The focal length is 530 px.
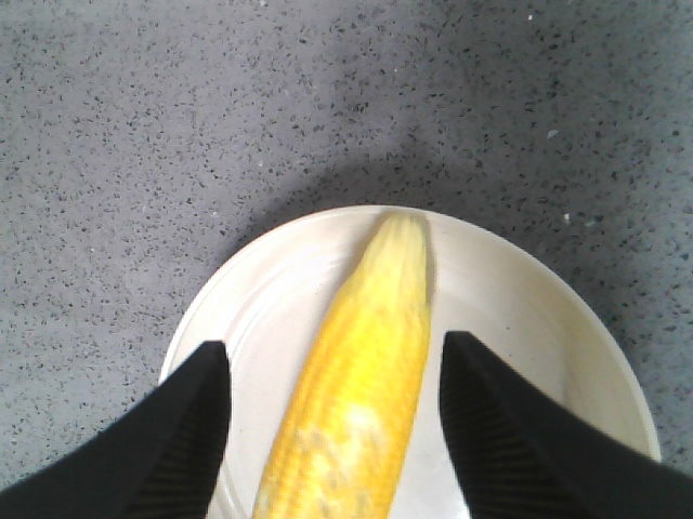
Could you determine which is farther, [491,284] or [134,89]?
[134,89]

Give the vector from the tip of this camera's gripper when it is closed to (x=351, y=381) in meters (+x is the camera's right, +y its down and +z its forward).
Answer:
(0.005, 0.020, 0.060)

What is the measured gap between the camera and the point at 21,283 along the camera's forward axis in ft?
0.92

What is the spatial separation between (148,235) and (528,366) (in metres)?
0.18

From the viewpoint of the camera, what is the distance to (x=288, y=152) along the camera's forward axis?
239 millimetres

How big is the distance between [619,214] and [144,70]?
220 mm

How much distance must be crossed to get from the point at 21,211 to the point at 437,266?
0.22 m

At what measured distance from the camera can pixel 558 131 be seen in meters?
0.21

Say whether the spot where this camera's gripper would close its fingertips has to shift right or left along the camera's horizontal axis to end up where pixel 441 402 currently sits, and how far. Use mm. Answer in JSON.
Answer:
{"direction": "right", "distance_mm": 23}

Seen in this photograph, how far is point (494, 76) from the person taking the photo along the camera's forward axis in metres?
0.21

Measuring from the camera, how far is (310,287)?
0.22 metres

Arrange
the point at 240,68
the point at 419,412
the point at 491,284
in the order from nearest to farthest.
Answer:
the point at 491,284 → the point at 419,412 → the point at 240,68

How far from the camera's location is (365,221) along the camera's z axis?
0.20m

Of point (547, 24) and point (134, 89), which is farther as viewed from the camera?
point (134, 89)

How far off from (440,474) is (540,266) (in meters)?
0.09

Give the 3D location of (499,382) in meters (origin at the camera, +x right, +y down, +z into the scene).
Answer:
(0.028, 0.026, 0.094)

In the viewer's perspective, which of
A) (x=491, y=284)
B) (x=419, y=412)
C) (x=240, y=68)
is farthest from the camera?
(x=240, y=68)

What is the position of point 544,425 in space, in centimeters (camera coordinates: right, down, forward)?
(3.1, 2.9, 8.0)

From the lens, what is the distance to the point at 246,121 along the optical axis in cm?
24.5

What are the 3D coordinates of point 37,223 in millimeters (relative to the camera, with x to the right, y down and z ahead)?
(-155, -5, 278)

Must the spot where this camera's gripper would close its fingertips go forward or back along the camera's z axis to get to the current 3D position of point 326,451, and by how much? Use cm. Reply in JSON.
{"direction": "forward", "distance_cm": 5.3}

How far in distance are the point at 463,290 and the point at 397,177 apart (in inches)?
2.17

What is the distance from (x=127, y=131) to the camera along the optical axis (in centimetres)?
26.4

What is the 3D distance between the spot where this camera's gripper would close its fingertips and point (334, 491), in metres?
0.07

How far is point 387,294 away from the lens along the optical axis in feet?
0.61

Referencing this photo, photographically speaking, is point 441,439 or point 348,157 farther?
point 348,157

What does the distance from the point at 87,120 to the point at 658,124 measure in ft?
0.83
